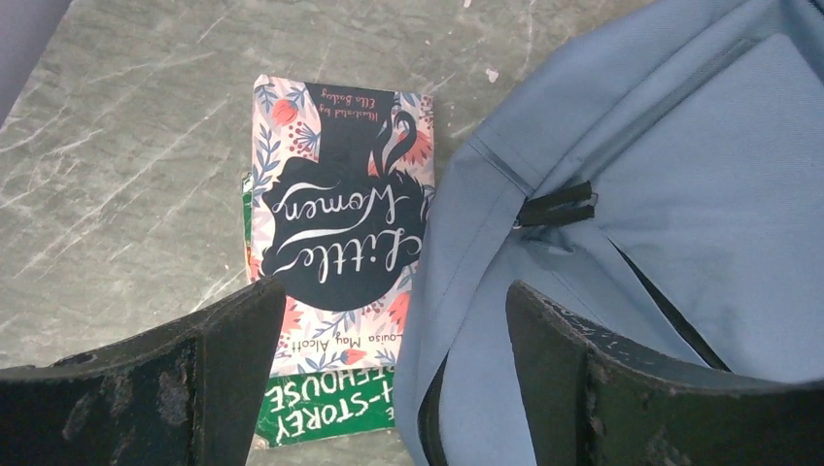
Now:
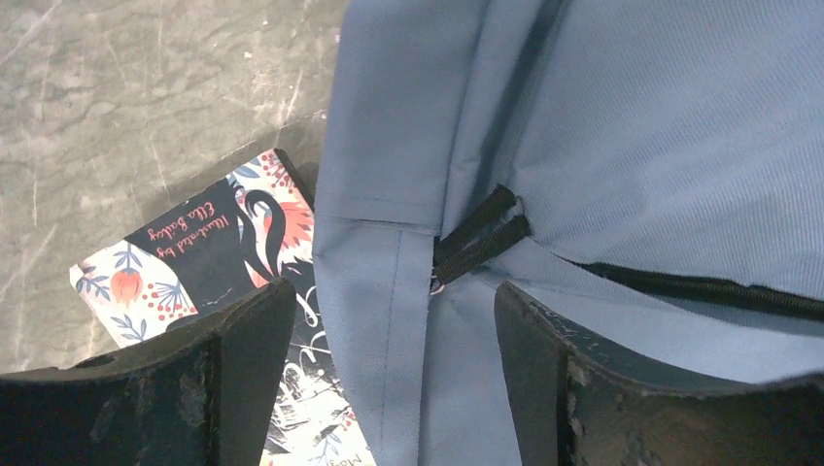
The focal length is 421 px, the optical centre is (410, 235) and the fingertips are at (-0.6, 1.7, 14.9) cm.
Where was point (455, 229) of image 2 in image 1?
[543, 196]
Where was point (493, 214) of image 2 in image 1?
[573, 197]
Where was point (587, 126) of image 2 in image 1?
[653, 173]
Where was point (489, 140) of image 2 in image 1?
[595, 153]
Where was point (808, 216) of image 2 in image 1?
[741, 279]
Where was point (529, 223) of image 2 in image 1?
[594, 212]
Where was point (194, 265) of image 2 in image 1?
[337, 131]
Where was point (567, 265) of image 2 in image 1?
[609, 244]
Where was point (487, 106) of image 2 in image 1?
[607, 133]
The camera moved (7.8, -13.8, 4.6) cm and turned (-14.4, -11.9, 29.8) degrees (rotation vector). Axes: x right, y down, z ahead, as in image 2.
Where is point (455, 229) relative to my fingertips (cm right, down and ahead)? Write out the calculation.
Same point in image 1: (543, 196)
Lens distortion: small
Corrected for the turn = (543, 196) rotated by (14.4, 11.9, -29.8) degrees = (584, -19)
Disparity in y = -19 − 229 = -248 px
Pixels from centre = -19 − 235 = -254 px
Depth = (focal length × move down − pixels from centre × move ahead) ÷ disparity = (421 × (-13.8) − (-254) × 4.6) ÷ (-248) = (-5809.8 − (-1168.4)) ÷ (-248) = -4641.4 ÷ (-248) = 18.7 cm
Right of the camera = (x − centre x) × depth ÷ focal length = (455 − 410) × 18.7 ÷ 421 = 2.0 cm
Down from the camera = (y − centre y) × depth ÷ focal length = (229 − 235) × 18.7 ÷ 421 = -0.3 cm
Offset = (right, down, depth) − fingertips = (2.0, -0.3, 18.7) − (-0.6, 1.7, 14.9) = (2.6, -2.0, 3.8) cm
Would the fingertips close on that exact spot? no
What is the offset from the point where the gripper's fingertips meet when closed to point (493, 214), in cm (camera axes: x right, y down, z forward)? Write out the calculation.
Same point in image 1: (573, 197)
Lens distortion: small
Corrected for the turn = (573, 197) rotated by (14.4, 11.9, -29.8) degrees = (619, -40)
Disparity in y = -40 − 214 = -254 px
Pixels from centre = -40 − 235 = -275 px
Depth = (focal length × move down − pixels from centre × move ahead) ÷ disparity = (421 × (-13.8) − (-275) × 4.6) ÷ (-254) = (-5809.8 − (-1265)) ÷ (-254) = -4544.8 ÷ (-254) = 17.9 cm
Right of the camera = (x − centre x) × depth ÷ focal length = (493 − 410) × 17.9 ÷ 421 = 3.5 cm
Down from the camera = (y − centre y) × depth ÷ focal length = (214 − 235) × 17.9 ÷ 421 = -0.9 cm
Offset = (right, down, depth) − fingertips = (3.5, -0.9, 17.9) − (-0.6, 1.7, 14.9) = (4.1, -2.6, 3.0) cm
Would the fingertips close on that exact spot? no
